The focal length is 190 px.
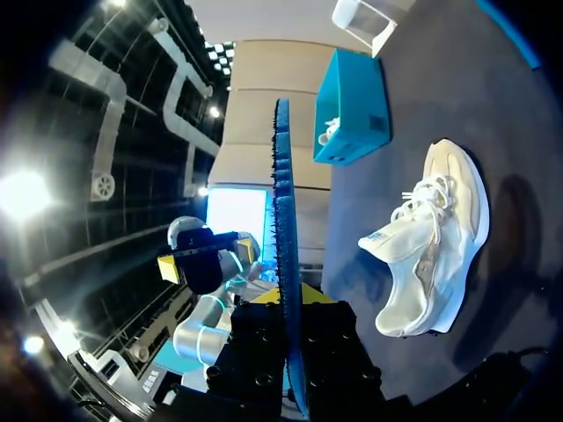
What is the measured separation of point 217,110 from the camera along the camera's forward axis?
482.0 cm

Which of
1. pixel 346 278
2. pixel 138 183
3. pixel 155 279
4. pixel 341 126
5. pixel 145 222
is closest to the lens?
pixel 341 126

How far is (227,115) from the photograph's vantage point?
216.3cm

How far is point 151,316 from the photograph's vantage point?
11.711ft

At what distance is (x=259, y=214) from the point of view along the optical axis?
1950 mm

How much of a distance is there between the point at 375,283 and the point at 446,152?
38.0 cm

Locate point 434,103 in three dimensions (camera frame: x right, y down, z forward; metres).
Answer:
(0.259, -0.209, 0.220)

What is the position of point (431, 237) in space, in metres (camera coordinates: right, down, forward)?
(0.148, 0.023, 0.159)

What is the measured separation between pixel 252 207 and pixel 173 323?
222.14 inches

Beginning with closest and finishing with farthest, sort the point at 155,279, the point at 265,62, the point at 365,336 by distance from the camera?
the point at 365,336
the point at 265,62
the point at 155,279

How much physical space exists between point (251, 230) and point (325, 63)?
242.6 cm

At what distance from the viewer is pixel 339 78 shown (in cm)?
37.2

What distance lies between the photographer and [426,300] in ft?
0.51

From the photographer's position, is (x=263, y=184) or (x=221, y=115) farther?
(x=221, y=115)

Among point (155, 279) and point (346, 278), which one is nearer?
point (346, 278)

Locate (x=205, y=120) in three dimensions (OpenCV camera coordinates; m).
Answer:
(-2.844, -3.054, 4.885)

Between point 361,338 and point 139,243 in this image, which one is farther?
point 139,243

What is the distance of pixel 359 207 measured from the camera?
0.59 m

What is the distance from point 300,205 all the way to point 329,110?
55.65 inches

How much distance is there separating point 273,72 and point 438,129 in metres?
2.56

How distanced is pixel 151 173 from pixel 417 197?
5202mm

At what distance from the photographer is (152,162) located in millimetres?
3551

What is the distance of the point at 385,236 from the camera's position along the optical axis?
17.9cm
